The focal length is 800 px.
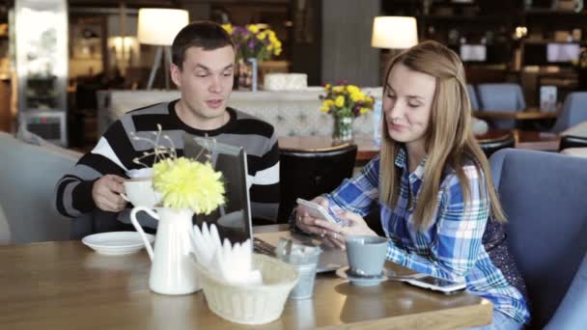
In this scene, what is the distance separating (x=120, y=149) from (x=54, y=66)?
7.46 m

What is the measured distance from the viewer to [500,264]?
6.83 ft

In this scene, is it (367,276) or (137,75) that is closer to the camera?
(367,276)

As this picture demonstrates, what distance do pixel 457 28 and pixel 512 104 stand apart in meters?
3.07

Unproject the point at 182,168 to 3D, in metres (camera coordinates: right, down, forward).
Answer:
(-0.21, 0.01, 1.56)

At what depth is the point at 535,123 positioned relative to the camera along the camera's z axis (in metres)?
9.98

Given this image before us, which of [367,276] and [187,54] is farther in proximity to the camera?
[187,54]

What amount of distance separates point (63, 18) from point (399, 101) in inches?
321

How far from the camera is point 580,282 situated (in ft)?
6.24

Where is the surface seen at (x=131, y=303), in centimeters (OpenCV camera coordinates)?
(-32, 27, 157)

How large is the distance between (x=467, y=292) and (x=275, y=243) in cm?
57

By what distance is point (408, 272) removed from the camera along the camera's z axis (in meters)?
1.82

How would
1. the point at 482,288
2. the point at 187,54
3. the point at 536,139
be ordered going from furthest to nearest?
the point at 536,139 → the point at 187,54 → the point at 482,288

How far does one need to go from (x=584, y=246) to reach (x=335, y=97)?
2931 mm

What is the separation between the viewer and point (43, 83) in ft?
31.6

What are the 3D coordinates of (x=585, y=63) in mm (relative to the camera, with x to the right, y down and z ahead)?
(4260, -1486, 11695)

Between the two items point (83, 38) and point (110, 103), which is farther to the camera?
point (83, 38)

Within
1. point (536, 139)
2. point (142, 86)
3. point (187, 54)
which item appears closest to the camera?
point (187, 54)

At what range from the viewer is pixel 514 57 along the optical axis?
39.7ft

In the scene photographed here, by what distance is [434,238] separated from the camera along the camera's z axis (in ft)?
6.53

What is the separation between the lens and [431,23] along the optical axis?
12445mm

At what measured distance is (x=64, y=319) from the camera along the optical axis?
4.83 feet

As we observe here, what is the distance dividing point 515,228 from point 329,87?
2.72 meters
